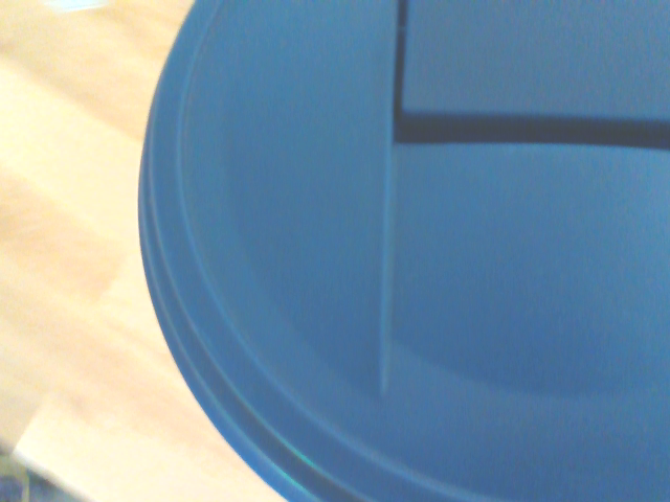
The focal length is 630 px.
A string stretched from the point at (67, 370) to the point at (102, 133) would measure 15 cm.
The distance from the camera to the point at (17, 73) is 42 cm.
The camera sees the point at (57, 101) at a depth of 42 cm.
